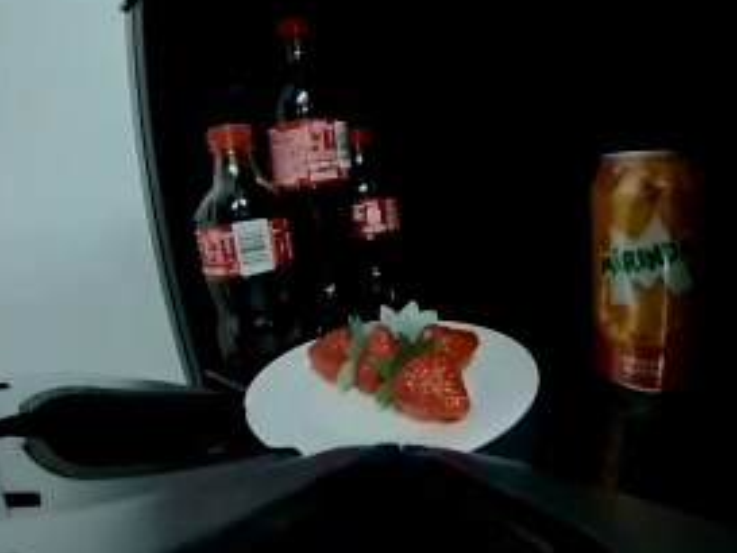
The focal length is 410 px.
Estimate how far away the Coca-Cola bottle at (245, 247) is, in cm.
24.9
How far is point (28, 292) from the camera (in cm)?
41.8
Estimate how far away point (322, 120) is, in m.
0.268
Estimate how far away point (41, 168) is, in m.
0.421
